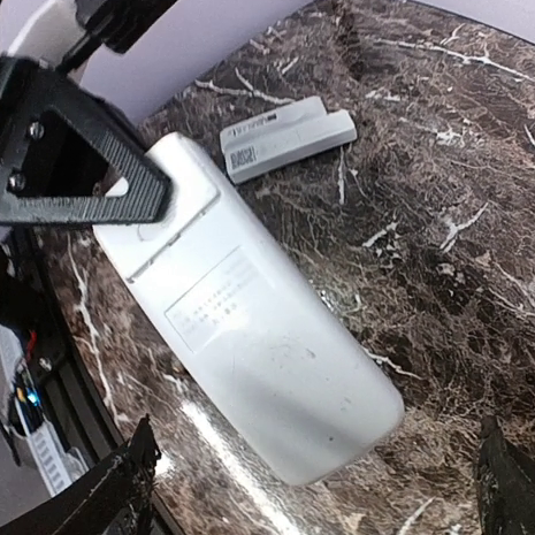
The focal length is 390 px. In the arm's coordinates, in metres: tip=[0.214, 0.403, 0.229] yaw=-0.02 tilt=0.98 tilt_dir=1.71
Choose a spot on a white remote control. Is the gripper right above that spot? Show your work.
White remote control: at (282, 368)
Where the gripper would land: (336, 460)
Gap right in the picture ≈ -0.015 m
Gap up in the picture ≈ 0.030 m
Picture right, in the arm's axes = (cos(yaw), sin(yaw)) = (cos(-0.02), sin(-0.02)) = (1.000, -0.020)
Picture up, in the arm's axes = (-sin(yaw), cos(yaw)) = (0.020, 1.000)
Move = gap right × picture right + gap up × picture up = -0.015 × (1.000, -0.020) + 0.030 × (0.020, 1.000) = (-0.014, 0.030) m
Target = tip + move = (0.214, 0.403) + (-0.014, 0.030) = (0.200, 0.433) m
Length of the move = √((-0.014)² + 0.030²) = 0.033 m
Lined up (within 0.02 m)? 0.033 ≥ 0.02, so no
